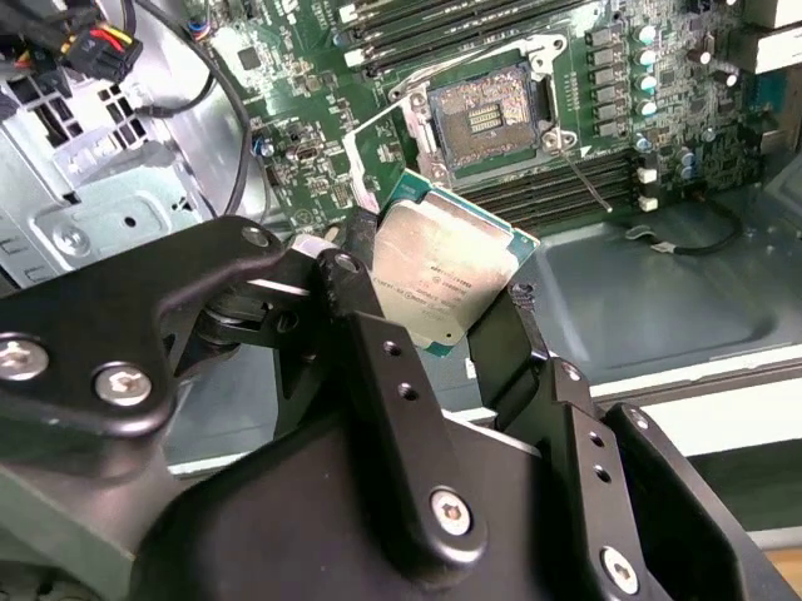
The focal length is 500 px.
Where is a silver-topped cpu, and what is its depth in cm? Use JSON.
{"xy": [439, 277], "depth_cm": 14.7}
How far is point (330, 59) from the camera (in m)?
0.280
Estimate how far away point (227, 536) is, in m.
0.054
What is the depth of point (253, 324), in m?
0.107
